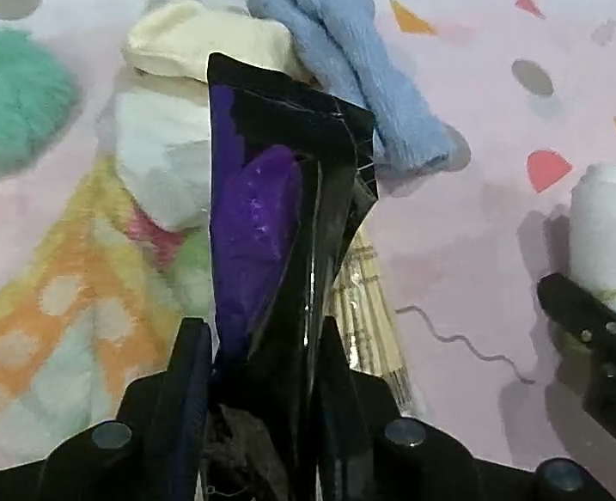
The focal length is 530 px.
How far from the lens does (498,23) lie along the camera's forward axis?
0.327m

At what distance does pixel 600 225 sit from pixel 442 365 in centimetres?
9.2

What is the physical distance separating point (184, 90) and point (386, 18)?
0.163 metres

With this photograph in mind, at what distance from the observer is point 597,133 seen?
0.978 ft

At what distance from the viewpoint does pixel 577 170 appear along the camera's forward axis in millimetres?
278

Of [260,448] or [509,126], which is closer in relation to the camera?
[260,448]

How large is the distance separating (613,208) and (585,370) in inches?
2.99

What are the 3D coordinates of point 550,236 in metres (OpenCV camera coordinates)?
(0.124, -0.005, 0.251)

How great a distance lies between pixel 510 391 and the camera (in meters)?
0.210

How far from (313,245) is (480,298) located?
0.143m

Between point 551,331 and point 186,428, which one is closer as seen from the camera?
point 186,428

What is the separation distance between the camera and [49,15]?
24.4cm

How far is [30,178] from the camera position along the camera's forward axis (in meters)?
0.203

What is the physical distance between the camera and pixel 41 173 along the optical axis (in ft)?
0.674

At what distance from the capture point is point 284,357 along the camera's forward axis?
102 mm

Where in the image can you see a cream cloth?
[204,40]

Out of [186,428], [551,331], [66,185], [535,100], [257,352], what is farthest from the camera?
[535,100]

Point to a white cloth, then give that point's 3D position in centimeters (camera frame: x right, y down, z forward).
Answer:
(161, 156), at (-4.9, -3.1, 17.2)

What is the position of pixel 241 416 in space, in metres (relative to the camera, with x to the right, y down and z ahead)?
(-0.013, 0.033, 0.101)

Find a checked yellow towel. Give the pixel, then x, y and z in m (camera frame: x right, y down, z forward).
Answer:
(66, 311), at (-0.080, 0.022, 0.164)
